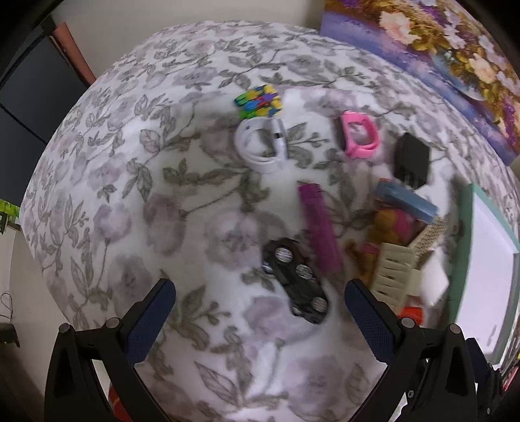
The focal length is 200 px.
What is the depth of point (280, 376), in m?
0.140
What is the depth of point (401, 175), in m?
0.171
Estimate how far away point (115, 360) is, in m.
0.041
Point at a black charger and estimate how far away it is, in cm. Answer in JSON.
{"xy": [411, 160], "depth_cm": 15.8}
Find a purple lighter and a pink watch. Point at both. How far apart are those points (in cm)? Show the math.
Purple lighter: at (318, 227), depth: about 16.4 cm
Pink watch: at (357, 134), depth: about 19.6 cm
Gap in the image plane: about 12.4 cm
Depth gap = 19.6 - 16.4 = 3.2 cm
Total distance = sqrt(gap in the image plane^2 + depth gap^2) = sqrt(12.4^2 + 3.2^2) = 12.8 cm
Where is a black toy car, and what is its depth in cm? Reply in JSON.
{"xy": [295, 286], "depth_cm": 13.5}
